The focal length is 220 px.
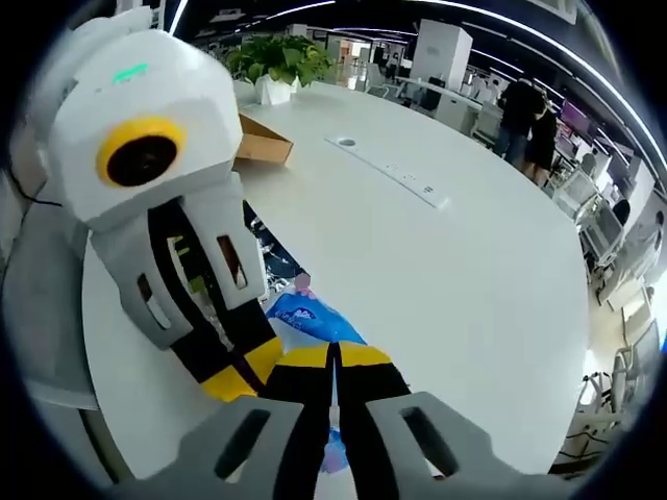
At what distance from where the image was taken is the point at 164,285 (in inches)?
2.79

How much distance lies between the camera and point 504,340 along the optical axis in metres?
0.187

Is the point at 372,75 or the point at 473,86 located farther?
the point at 473,86

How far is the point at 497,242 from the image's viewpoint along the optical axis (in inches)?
11.65

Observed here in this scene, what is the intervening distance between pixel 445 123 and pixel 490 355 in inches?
120.76

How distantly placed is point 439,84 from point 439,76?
0.277 m

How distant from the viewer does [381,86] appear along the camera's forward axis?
233.2 cm

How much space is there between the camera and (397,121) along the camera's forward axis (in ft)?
2.074

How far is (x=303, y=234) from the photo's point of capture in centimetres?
26.6

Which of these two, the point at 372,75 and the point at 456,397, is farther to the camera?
the point at 372,75

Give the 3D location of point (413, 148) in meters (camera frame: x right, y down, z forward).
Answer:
(0.198, -0.244, 0.484)

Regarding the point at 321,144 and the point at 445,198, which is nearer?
the point at 445,198

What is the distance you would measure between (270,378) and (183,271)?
208 millimetres

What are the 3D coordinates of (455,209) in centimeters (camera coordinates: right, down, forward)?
(21.2, -6.3, 33.6)

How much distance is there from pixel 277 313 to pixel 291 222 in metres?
0.161

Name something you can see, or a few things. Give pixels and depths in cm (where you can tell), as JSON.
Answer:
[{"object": "open brown cardboard box", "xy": [263, 148], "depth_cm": 29.5}, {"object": "potted plant", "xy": [275, 57]}, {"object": "power strip", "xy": [401, 179], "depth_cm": 37.4}, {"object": "table", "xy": [459, 292], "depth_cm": 23.0}, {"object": "packet", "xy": [312, 319], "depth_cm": 13.7}, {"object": "dark printed bag", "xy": [266, 252]}]

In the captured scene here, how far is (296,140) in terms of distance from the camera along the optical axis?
44.8 cm

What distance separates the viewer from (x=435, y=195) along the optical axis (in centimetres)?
35.5
